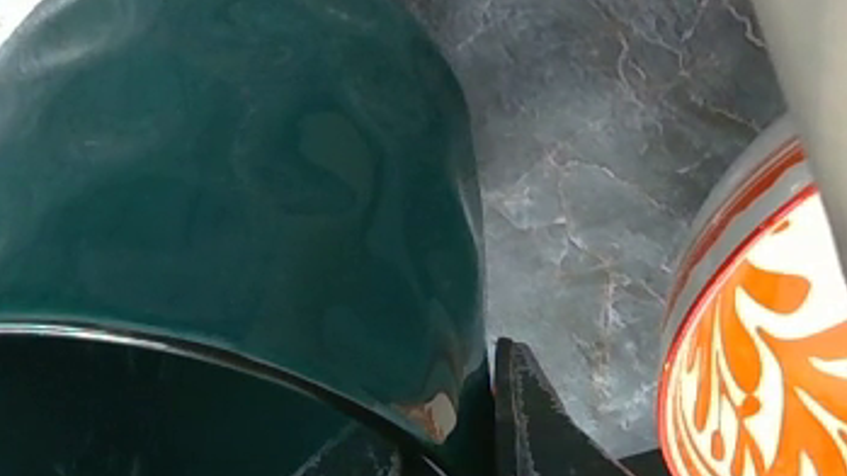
The side of the gripper that the dark green mug is on is the left.
